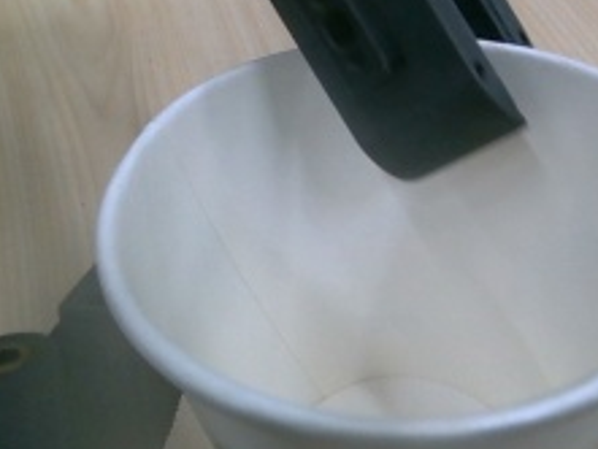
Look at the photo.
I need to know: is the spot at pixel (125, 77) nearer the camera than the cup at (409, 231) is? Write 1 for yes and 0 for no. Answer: 0
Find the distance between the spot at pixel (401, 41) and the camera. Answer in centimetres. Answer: Its depth is about 8.4 centimetres.
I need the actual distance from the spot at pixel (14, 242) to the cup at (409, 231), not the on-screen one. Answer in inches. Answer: That's roughly 6.5 inches.
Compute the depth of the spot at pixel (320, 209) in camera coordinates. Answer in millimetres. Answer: The camera is 96 millimetres from the spot at pixel (320, 209).
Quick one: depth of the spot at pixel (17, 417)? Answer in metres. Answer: About 0.056 metres.
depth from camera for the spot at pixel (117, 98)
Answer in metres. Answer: I'd estimate 0.251 metres.
